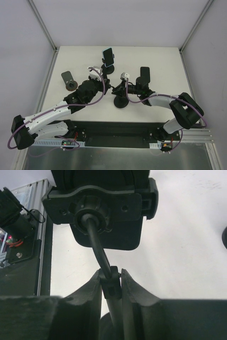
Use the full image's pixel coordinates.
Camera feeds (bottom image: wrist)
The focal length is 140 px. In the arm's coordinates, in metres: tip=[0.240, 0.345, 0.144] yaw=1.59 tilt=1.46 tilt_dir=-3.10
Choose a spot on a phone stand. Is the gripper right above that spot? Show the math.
Phone stand: pixel (102, 213)
Spot straight below the gripper: (112, 273)
Error right in the picture ~ 0.007 m, after correcting for the viewing angle (in raw pixels, the point is left of the landing spot)
Error up in the picture ~ 0.017 m
Picture right, in the arm's axes = (cos(yaw), sin(yaw)) = (cos(1.59), sin(1.59)) = (-0.019, 1.000)
Picture up, in the arm's axes = (-sin(yaw), cos(yaw)) = (-1.000, -0.019)
Move = error right * picture right + error up * picture up = 0.007 * (-0.019, 1.000) + 0.017 * (-1.000, -0.019) = (-0.017, 0.007) m
Goal = tip + move = (0.240, 0.345) + (-0.017, 0.007) = (0.223, 0.352) m
Length of the move = sqrt((-0.017)**2 + 0.007**2) = 0.018 m
Lined up (within 0.02 m)? 0.018 < 0.02, so yes
